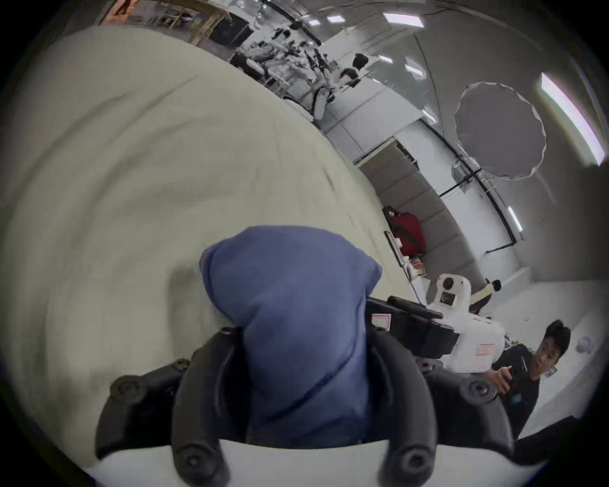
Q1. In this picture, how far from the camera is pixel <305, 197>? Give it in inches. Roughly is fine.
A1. around 11 inches

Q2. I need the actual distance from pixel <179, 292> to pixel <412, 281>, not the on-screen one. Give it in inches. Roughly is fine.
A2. around 32 inches

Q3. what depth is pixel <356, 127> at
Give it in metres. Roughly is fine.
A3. around 2.63 metres

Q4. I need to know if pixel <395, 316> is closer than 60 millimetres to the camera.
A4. no

